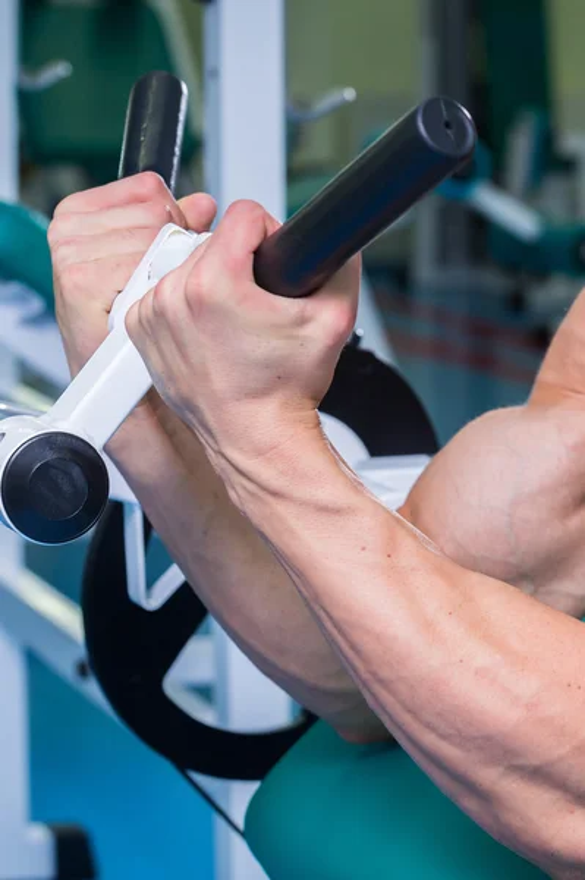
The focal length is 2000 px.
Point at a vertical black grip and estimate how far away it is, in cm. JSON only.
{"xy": [365, 198], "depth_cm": 104.2}
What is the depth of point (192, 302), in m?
1.16
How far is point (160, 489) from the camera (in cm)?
137.5
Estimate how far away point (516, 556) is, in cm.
143.1
